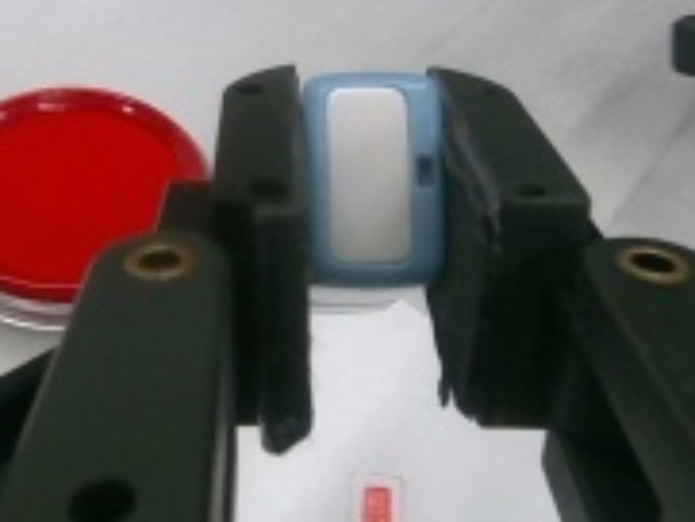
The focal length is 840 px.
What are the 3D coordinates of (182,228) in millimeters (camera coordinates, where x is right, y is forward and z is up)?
(-18, 91, 4)

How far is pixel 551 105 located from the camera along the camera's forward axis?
12.32 inches

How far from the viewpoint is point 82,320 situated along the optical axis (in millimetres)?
70

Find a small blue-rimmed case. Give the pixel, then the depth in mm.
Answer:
[370,174], 102 mm

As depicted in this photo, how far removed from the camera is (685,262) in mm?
82

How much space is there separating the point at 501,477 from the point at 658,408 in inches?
6.29

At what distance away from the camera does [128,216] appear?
0.743 feet

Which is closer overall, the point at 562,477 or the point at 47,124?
the point at 562,477

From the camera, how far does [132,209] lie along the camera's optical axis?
0.229 meters

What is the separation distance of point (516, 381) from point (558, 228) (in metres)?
0.019

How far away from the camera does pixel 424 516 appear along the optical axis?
0.682 feet

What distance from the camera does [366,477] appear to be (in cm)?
21.1

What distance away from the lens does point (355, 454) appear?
214 millimetres

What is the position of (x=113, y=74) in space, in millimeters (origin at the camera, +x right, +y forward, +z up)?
(-79, 275, 63)

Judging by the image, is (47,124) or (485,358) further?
(47,124)

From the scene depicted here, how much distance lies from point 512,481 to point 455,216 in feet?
0.455

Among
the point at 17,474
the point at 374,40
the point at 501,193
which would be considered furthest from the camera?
the point at 374,40
